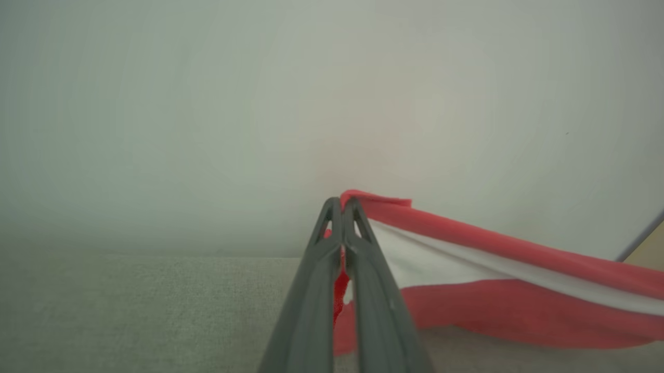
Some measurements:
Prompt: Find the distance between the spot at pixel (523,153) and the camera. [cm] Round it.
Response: 46cm.

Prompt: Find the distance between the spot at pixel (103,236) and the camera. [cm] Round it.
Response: 31cm.

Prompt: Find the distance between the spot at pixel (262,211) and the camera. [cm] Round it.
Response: 36cm.

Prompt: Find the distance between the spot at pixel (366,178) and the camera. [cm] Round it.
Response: 38cm.

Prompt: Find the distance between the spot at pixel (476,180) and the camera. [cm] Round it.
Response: 45cm.

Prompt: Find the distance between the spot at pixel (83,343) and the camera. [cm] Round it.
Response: 12cm.

